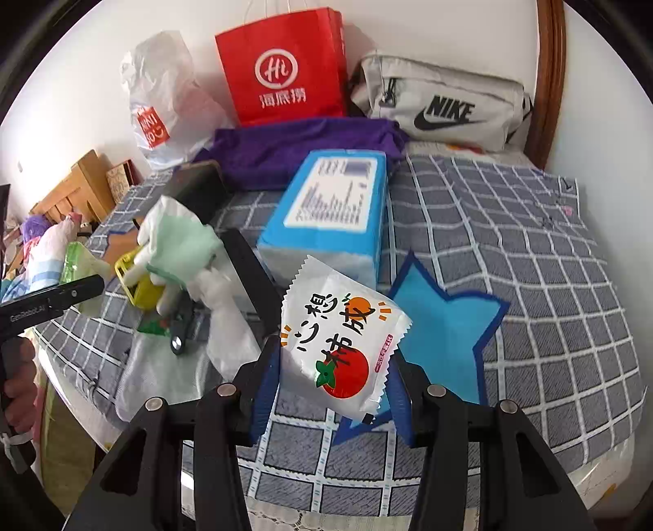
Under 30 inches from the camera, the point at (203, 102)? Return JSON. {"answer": true}
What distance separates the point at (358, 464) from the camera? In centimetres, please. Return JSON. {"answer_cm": 12.6}
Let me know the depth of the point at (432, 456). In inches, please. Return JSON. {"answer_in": 1.9}
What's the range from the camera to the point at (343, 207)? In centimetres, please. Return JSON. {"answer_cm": 19.4}
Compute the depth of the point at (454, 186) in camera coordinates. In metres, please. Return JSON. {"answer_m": 0.294}
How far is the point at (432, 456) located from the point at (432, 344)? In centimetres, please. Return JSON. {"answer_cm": 13.0}
